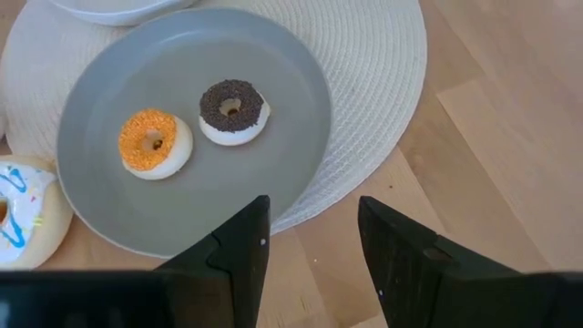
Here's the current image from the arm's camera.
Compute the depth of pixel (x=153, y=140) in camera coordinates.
20.6 cm
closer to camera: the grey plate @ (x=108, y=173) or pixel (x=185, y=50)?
the grey plate @ (x=108, y=173)
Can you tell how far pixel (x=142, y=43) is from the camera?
24.1 cm
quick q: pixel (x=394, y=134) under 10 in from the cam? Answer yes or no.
yes
